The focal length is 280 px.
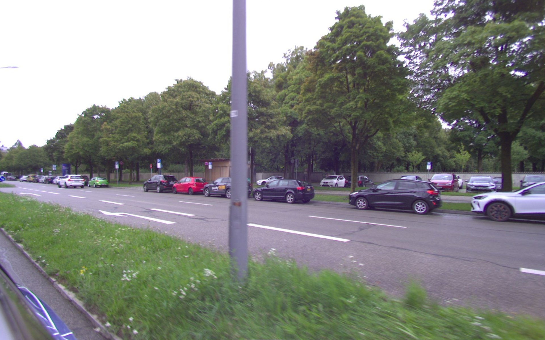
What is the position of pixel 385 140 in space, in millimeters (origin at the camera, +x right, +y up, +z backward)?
(17665, 4204, -42828)

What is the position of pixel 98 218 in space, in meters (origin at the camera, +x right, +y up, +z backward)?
(-5.71, -1.62, -9.55)

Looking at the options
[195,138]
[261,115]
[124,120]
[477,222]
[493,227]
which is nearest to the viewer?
[493,227]

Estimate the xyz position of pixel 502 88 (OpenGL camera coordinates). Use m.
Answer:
(8.36, 2.80, -10.11)

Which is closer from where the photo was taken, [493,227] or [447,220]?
[493,227]

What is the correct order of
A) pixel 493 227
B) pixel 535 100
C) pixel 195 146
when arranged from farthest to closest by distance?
pixel 195 146
pixel 535 100
pixel 493 227

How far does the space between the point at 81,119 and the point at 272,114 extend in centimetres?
3550

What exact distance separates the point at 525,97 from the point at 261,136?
1461 centimetres

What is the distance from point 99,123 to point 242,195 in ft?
116

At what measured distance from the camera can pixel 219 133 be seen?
2039 cm

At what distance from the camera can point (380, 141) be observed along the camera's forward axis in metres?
40.8

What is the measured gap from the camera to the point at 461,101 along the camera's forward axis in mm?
11107

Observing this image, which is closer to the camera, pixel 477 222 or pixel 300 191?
pixel 477 222

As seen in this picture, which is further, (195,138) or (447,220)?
(195,138)

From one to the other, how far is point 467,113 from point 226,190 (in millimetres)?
14581

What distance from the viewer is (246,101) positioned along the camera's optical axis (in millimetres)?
2841

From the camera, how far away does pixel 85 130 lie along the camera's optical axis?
4376 cm

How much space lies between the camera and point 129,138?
37.9 meters

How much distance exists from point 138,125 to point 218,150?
57.5 ft

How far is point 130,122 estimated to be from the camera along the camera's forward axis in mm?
40653

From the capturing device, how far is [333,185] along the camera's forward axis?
28.2 meters

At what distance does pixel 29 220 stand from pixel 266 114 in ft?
55.4

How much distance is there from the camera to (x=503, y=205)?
1006 cm
